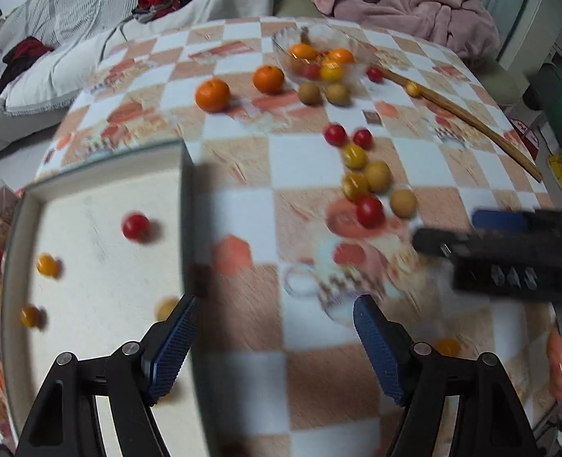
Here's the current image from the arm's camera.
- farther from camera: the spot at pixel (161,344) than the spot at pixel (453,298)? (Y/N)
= N
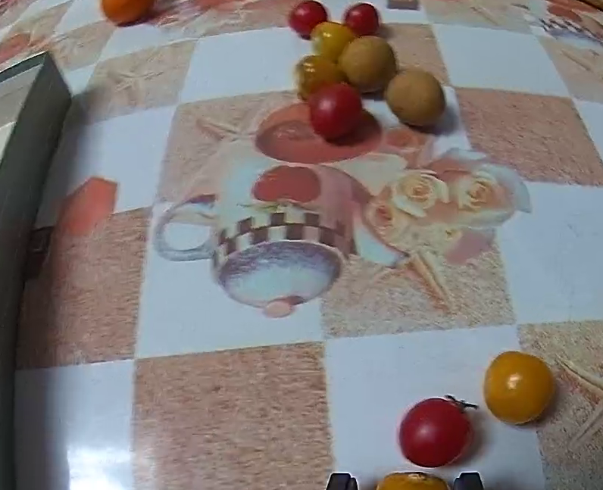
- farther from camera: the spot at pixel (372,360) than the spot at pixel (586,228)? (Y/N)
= N
